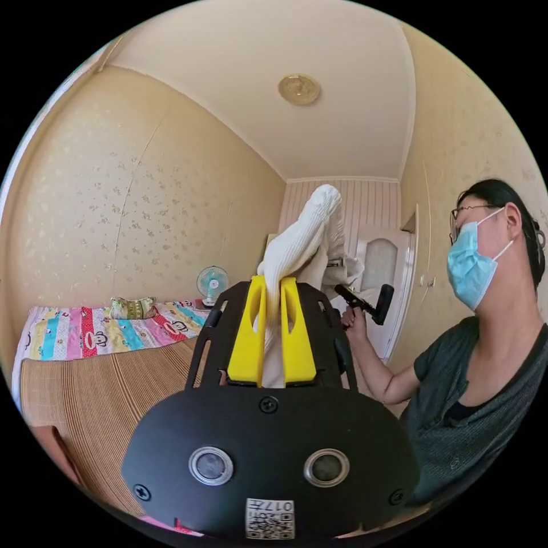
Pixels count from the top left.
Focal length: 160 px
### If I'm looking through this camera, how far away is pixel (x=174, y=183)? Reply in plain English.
The depth of pixel (x=174, y=183) is 1.567 m.

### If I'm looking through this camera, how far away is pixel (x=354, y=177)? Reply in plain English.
The depth of pixel (x=354, y=177) is 2.704 m.

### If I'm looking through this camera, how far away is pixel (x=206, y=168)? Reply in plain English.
The depth of pixel (x=206, y=168) is 1.859 m.

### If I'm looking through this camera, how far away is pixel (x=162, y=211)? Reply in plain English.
The depth of pixel (x=162, y=211) is 1.551 m.

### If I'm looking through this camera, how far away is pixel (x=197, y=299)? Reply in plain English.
The depth of pixel (x=197, y=299) is 2.190 m.

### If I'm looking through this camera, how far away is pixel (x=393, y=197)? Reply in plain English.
The depth of pixel (x=393, y=197) is 2.374 m.

